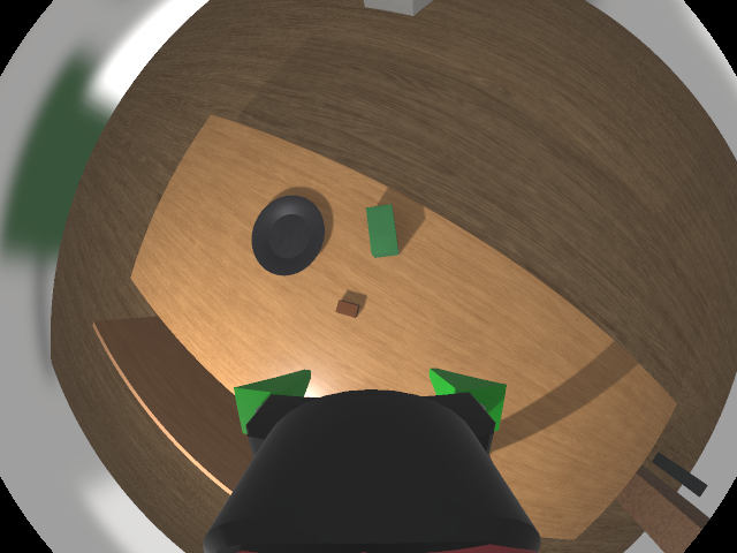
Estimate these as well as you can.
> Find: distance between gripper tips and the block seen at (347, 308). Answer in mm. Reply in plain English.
Measured from the fingertips, the block seen at (347, 308) is 306 millimetres away.
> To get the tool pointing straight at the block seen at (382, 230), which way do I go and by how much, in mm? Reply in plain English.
Depth aside, aligning with the block seen at (382, 230) needs a move of 23 millimetres right and 139 millimetres up.
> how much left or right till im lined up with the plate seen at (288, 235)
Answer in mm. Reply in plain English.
The horizontal offset in the image from the tool tip to the plate is 165 millimetres left.
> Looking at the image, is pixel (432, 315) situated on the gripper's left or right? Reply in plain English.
Pixel (432, 315) is positioned to the gripper's right.
